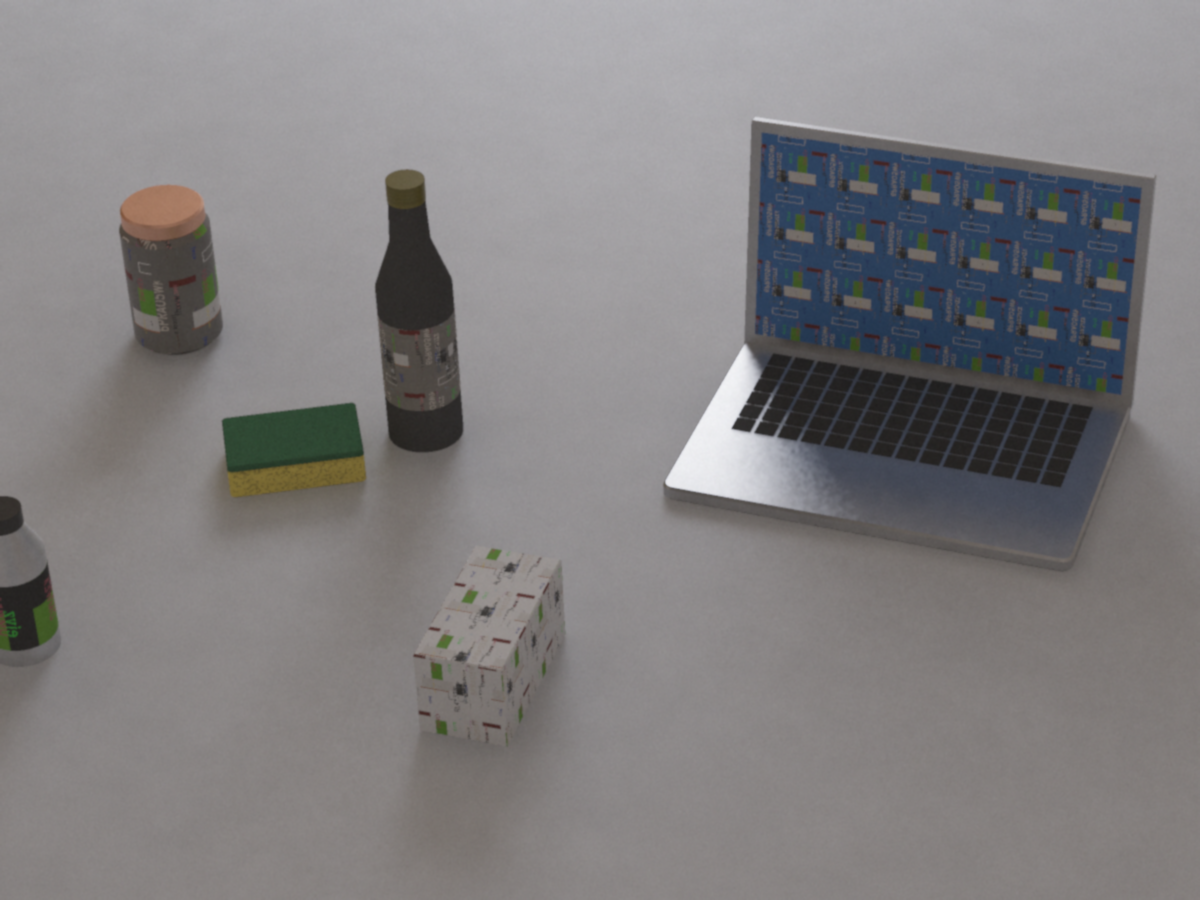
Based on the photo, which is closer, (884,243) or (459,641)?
(459,641)

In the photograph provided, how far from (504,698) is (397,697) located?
0.11 meters

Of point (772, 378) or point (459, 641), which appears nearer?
point (459, 641)

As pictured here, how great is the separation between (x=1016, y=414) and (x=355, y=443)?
51.8 centimetres

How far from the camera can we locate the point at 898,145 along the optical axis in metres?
2.36

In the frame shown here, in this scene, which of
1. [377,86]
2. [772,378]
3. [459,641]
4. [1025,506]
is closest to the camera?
[459,641]

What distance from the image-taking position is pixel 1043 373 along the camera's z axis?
2405 millimetres

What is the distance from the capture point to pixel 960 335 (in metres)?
2.42

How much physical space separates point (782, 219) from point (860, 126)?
1.307 ft

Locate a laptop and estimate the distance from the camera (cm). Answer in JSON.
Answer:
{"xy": [928, 344], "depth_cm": 242.8}

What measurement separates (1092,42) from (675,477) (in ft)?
2.68

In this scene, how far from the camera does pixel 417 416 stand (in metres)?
2.38

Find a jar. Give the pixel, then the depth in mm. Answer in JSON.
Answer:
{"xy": [170, 269], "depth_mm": 2468}

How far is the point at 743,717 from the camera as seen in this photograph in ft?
6.96

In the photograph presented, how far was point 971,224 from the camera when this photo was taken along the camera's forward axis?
2.37 m

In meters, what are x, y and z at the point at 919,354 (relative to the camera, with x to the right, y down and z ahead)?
(0.256, -0.076, 2.435)

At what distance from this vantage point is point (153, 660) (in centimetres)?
219.6

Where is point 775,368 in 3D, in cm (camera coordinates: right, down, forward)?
(14.1, -6.6, 245.1)

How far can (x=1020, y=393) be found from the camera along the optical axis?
241.1 cm
